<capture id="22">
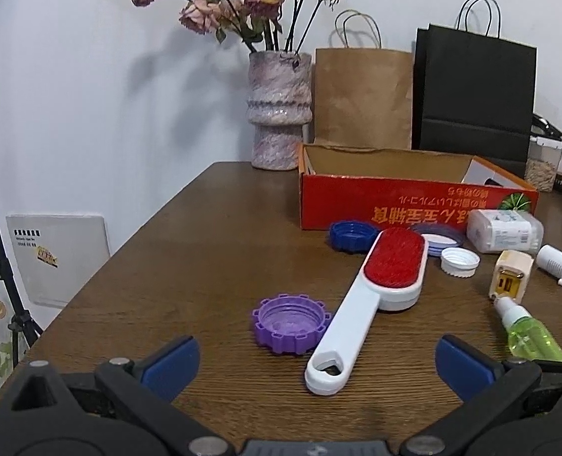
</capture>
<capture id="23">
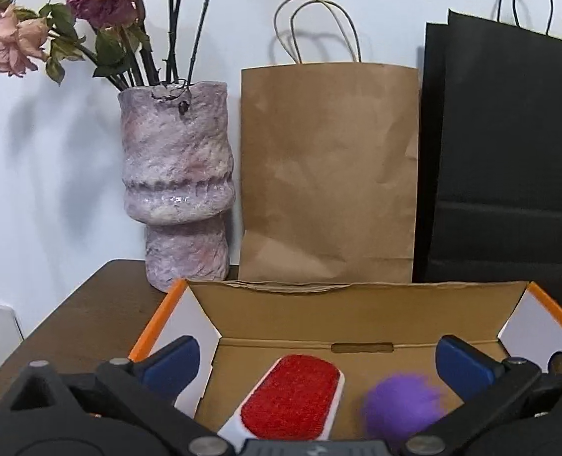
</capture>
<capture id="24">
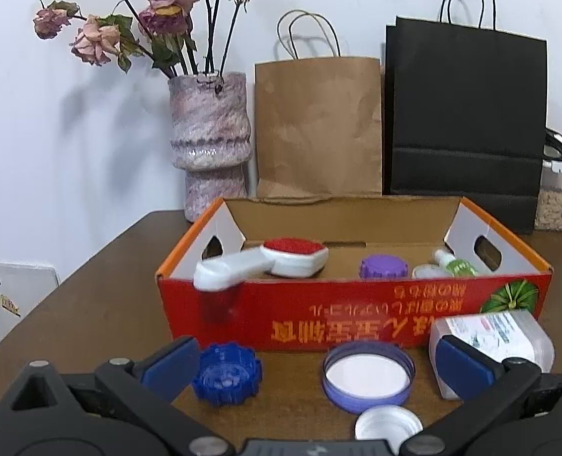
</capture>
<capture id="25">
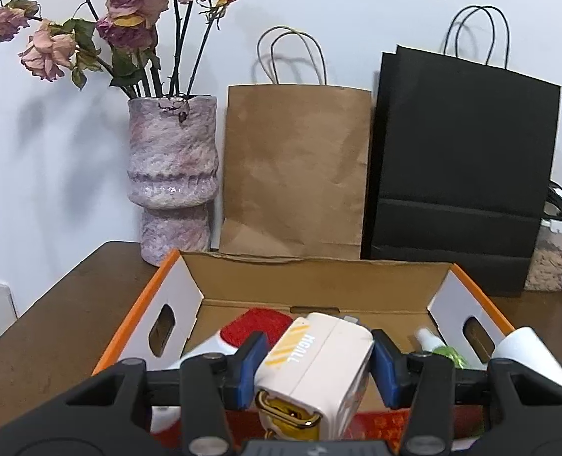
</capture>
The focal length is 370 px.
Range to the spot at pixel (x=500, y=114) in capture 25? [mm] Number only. 409
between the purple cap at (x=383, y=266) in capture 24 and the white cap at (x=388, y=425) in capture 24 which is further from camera purple cap
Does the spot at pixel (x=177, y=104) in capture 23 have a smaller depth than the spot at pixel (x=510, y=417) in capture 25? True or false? False
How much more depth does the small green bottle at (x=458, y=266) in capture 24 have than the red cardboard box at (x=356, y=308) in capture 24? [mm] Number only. 90
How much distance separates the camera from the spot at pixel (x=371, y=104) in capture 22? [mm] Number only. 711
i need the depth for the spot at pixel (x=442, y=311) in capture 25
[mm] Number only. 398
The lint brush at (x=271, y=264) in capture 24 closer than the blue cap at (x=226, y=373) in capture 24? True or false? False
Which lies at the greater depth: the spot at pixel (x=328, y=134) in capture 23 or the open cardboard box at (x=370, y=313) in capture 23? spot at pixel (x=328, y=134) in capture 23
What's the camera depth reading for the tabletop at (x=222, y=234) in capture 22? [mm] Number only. 444
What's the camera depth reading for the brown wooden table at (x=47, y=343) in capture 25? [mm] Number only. 331
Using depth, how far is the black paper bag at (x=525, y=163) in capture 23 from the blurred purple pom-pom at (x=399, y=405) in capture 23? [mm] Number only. 273
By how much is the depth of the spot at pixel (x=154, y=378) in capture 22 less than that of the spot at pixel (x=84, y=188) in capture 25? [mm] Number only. 507
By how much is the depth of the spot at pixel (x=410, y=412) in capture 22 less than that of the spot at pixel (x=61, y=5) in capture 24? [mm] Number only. 262
